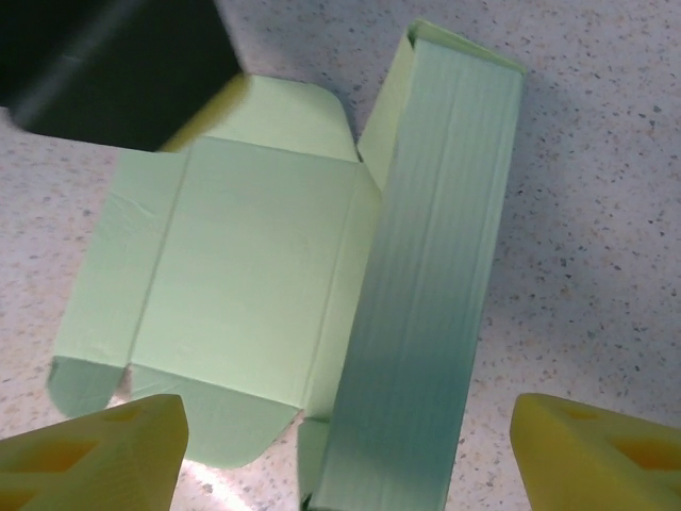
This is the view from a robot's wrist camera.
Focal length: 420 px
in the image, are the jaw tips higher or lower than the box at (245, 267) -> Lower
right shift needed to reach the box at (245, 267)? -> Nope
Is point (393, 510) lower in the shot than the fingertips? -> Yep
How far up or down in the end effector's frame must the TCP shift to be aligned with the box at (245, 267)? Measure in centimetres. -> 3.6 down
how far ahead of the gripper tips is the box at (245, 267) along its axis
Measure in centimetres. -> 14.1
